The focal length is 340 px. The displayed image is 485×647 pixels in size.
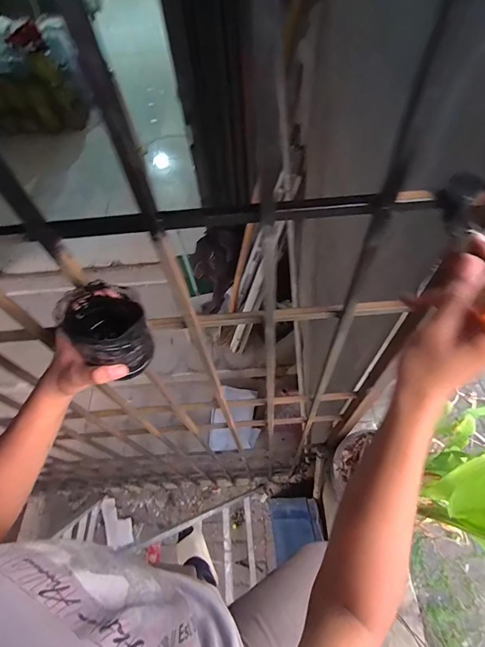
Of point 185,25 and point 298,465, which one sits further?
point 298,465

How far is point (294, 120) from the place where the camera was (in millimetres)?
1526

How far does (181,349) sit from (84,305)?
187.2 centimetres

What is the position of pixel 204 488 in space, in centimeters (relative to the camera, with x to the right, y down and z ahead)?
(-23.4, 100.6, 204.5)

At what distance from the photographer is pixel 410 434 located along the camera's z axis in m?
0.321

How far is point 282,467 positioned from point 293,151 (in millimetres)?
1654

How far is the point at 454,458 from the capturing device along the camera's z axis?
78.3 cm

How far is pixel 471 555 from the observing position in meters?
1.750

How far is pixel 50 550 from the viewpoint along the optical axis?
1.169 feet

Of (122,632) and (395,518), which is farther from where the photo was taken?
(395,518)

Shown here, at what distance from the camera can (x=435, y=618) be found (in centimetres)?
165.2

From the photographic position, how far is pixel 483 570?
5.645ft

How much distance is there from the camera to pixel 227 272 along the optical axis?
2079 millimetres

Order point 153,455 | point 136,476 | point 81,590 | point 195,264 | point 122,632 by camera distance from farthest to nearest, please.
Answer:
point 195,264, point 136,476, point 153,455, point 81,590, point 122,632

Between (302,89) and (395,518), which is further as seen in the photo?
(302,89)

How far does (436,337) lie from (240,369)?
1877 millimetres

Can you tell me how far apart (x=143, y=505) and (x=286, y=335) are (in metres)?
1.337

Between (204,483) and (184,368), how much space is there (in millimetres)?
714

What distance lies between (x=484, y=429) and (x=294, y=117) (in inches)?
81.39

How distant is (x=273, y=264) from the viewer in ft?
6.192

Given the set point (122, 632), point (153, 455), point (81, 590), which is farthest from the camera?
point (153, 455)

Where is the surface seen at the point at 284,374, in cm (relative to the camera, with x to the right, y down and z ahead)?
(27.3, 33.2, 217.2)

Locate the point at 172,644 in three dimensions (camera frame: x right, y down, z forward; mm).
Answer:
(-78, 356, 373)
